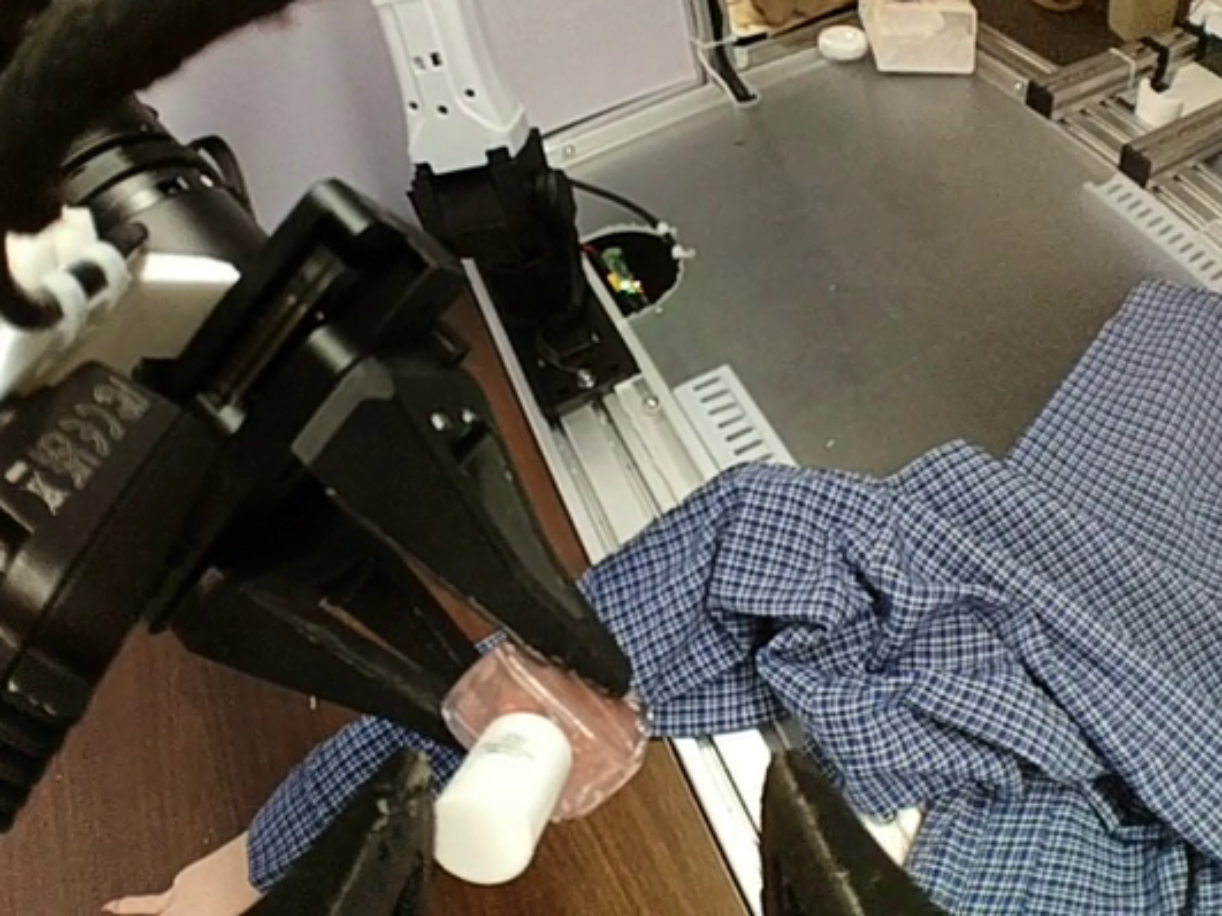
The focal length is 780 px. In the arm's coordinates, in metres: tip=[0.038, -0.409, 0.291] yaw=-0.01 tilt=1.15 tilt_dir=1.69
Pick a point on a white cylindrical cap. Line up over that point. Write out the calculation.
White cylindrical cap: pixel (495, 806)
Going straight down, the gripper lands at: (761, 891)
Error right in the image ≈ -0.016 m
Error up in the image ≈ -0.002 m
Image right, in the arm's axes = (cos(yaw), sin(yaw)) = (cos(-0.01), sin(-0.01)) = (1.000, -0.010)
Image up, in the arm's axes = (-sin(yaw), cos(yaw)) = (0.010, 1.000)
Move = error right · image right + error up · image up = -0.016 · (1.000, -0.010) + (-0.002) · (0.010, 1.000) = (-0.016, -0.002) m
Target = tip + move = (0.038, -0.409) + (-0.016, -0.002) = (0.022, -0.411) m
Distance to move = √((-0.016)² + (-0.002)²) = 0.016 m
Lined up before moving (within 0.02 m)? 0.016 < 0.02, so yes
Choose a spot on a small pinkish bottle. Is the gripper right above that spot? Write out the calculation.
Small pinkish bottle: pixel (553, 744)
Going straight down, the gripper lands at: (761, 891)
Error right in the image ≈ -0.013 m
Error up in the image ≈ 0.011 m
Image right, in the arm's axes = (cos(yaw), sin(yaw)) = (cos(-0.01), sin(-0.01)) = (1.000, -0.010)
Image up, in the arm's axes = (-sin(yaw), cos(yaw)) = (0.010, 1.000)
Move = error right · image right + error up · image up = -0.013 · (1.000, -0.010) + 0.011 · (0.010, 1.000) = (-0.013, 0.011) m
Target = tip + move = (0.038, -0.409) + (-0.013, 0.011) = (0.025, -0.398) m
Distance to move = √((-0.013)² + 0.011²) = 0.017 m
Lined up (within 0.02 m)? 0.017 < 0.02, so yes
